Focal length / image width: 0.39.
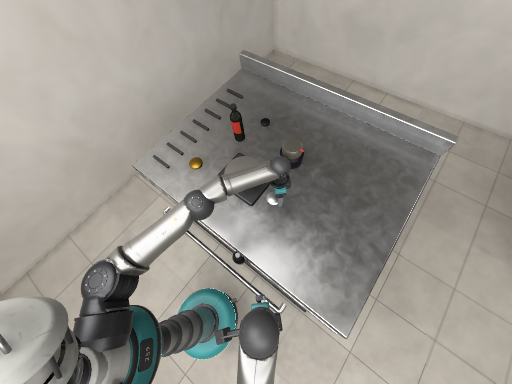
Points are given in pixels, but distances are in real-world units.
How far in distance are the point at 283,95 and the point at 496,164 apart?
216.6cm

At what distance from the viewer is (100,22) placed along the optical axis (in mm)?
1350

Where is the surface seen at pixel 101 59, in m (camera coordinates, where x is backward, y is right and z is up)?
(-1.456, -1.066, 0.914)

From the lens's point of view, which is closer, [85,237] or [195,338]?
[195,338]

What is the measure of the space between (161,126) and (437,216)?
265.0 cm

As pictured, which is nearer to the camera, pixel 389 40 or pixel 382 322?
pixel 382 322

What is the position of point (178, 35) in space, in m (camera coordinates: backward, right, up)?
(-1.787, -0.656, 1.325)

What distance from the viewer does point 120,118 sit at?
5.807ft

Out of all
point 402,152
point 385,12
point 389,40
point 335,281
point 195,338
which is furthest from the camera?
point 389,40

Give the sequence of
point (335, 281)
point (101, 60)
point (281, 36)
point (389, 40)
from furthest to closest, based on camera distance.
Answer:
point (281, 36), point (389, 40), point (101, 60), point (335, 281)

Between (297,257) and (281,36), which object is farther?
(281,36)

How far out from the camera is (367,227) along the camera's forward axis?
2.896 ft

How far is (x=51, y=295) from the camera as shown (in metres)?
1.731

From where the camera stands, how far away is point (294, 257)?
2.800 ft

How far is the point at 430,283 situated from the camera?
1.560 meters

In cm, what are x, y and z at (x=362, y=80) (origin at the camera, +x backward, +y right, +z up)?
(-248.6, 125.4, 131.3)

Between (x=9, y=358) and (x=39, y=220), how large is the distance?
80.14 inches

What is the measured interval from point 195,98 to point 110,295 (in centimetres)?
221.6

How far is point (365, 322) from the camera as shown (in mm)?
1487

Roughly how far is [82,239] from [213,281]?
1296 millimetres

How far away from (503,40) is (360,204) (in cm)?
198.3

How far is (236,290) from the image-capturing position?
164.0 centimetres

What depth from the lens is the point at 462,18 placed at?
1.649 m
